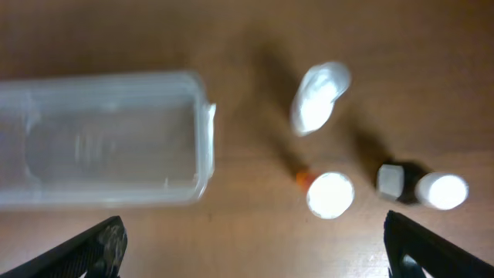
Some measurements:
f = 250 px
> Looking at the gripper, is the container located at column 106, row 134 off to its left or its right?
Left
> distance camera the container located at column 106, row 134
Roughly 36.8 cm
> Shift the hand to face the white bottle located at column 325, row 84: how much over and up or down?
Right by 6.8 cm, then up by 2.4 cm
> Checking: how far is the white bottle located at column 325, row 84 from my camera right now?
Roughly 21.4 cm
